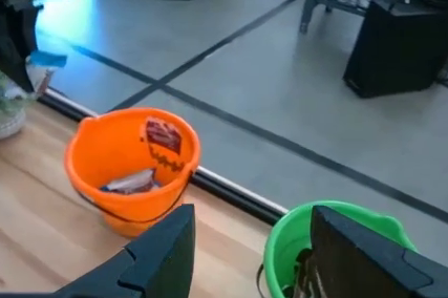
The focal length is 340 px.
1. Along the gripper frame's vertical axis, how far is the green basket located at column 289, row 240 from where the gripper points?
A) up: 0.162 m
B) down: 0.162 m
B
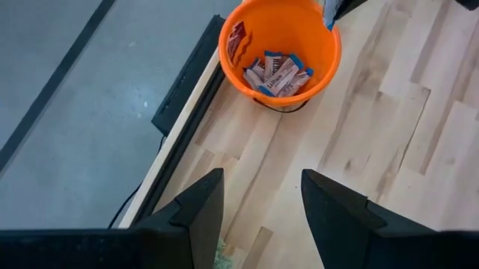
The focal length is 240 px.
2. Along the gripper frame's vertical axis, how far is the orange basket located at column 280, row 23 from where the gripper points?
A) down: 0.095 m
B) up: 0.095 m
B
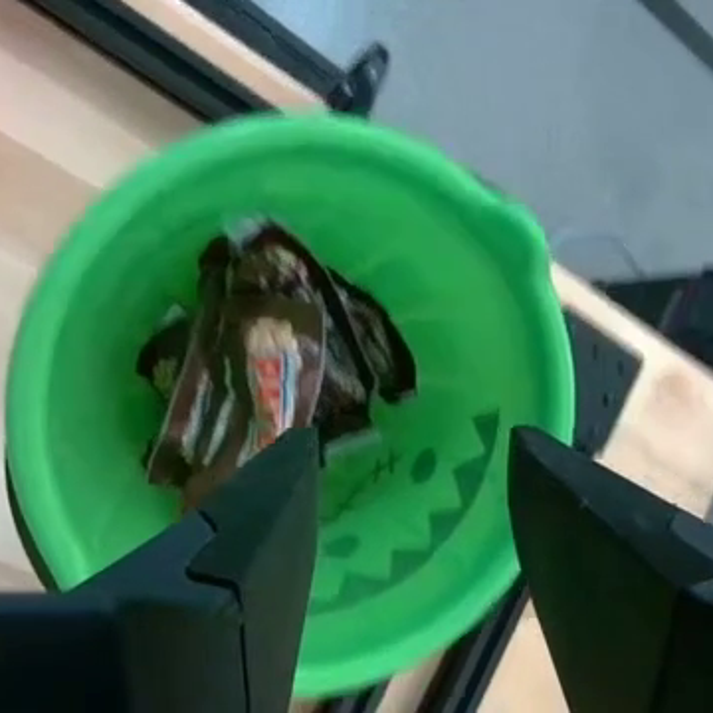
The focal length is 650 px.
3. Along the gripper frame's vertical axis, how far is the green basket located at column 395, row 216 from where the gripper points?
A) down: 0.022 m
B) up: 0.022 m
B
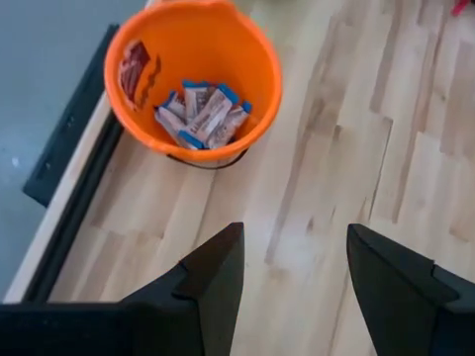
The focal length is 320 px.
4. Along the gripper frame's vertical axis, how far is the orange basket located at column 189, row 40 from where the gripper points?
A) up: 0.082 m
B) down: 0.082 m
A
